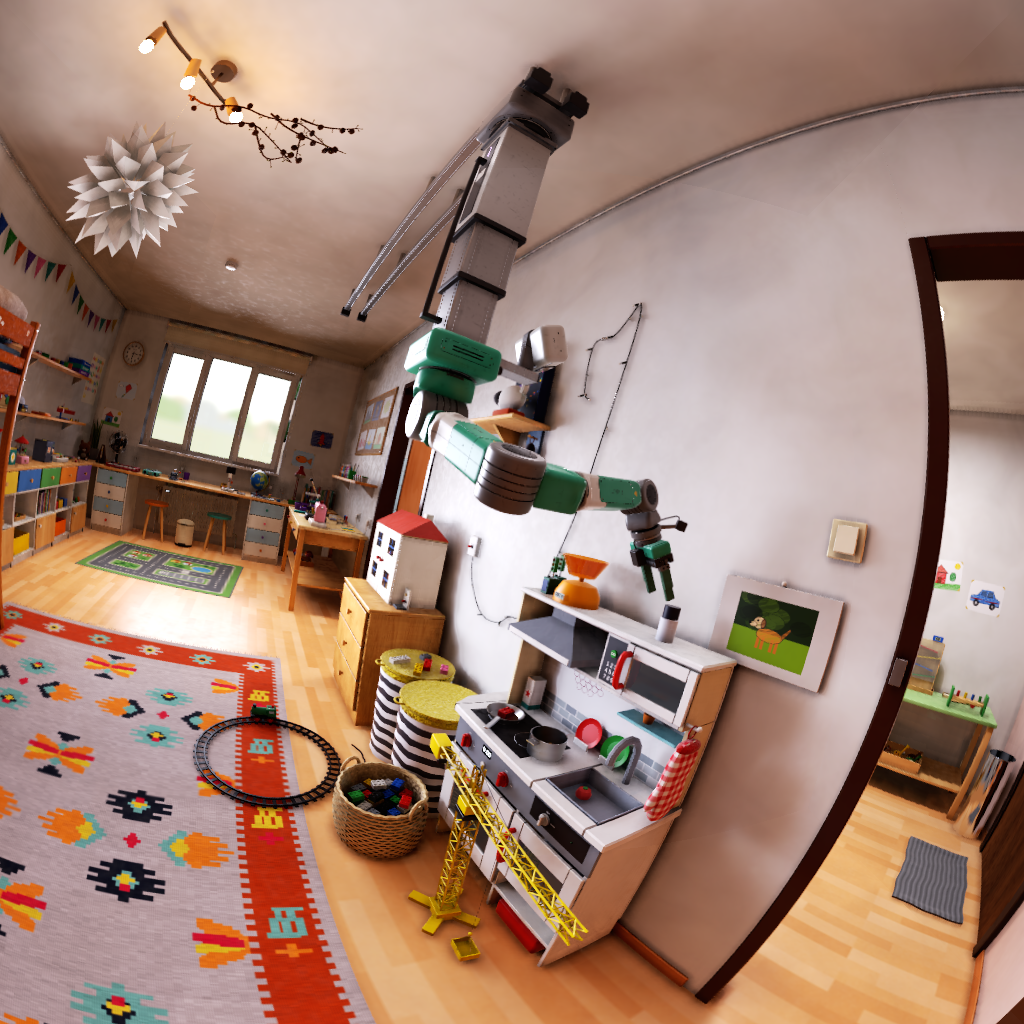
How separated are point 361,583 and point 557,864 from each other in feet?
5.961

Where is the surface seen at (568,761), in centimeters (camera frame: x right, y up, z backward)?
(15.2, -67.2, -104.2)

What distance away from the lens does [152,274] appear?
2.600 m

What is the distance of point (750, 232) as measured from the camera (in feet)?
3.224

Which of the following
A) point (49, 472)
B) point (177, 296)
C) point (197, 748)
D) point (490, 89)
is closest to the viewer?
point (490, 89)

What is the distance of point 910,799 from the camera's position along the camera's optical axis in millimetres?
1437

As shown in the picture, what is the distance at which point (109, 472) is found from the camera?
3.273m

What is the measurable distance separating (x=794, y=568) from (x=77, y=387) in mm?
5723

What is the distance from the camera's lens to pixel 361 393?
506.5 cm

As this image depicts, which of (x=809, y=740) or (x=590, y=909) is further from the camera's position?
(x=590, y=909)

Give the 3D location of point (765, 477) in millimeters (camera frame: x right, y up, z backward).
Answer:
(595, 81, -908)

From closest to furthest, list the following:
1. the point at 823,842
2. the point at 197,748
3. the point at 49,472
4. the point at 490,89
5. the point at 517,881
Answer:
the point at 823,842 → the point at 517,881 → the point at 490,89 → the point at 197,748 → the point at 49,472

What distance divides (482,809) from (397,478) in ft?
9.455

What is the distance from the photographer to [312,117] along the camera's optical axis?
1135mm

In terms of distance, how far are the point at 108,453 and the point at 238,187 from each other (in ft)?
13.280

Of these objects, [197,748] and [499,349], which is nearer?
[197,748]

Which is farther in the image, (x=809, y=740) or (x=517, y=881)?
(x=517, y=881)

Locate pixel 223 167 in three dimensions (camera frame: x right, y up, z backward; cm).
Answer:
(-147.1, 175.7, -138.9)

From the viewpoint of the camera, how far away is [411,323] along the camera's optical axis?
3.475 meters

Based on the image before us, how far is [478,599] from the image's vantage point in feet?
6.133

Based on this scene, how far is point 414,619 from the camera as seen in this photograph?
1.979m

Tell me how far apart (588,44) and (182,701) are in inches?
115.76

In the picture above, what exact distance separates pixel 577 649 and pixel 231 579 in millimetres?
3660
